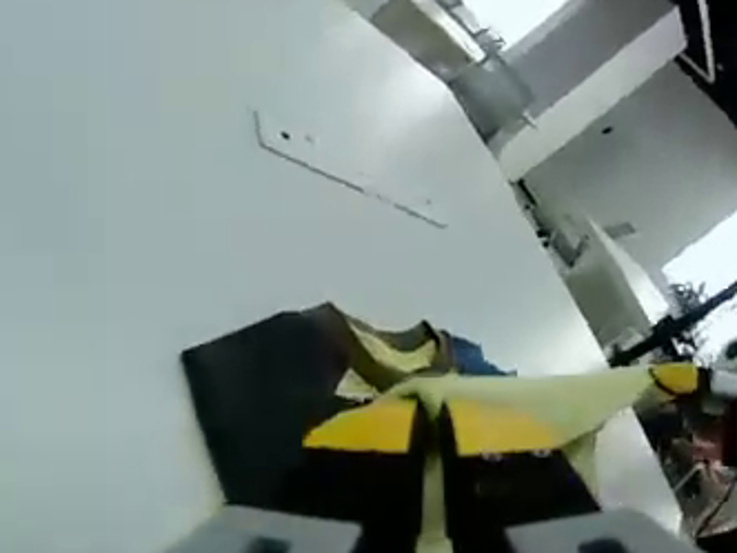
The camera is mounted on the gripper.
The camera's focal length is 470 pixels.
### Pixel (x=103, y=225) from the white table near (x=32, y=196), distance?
~0.044 m

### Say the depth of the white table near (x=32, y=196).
~0.190 m

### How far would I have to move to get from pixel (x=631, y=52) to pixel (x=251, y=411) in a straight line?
~4.825 m

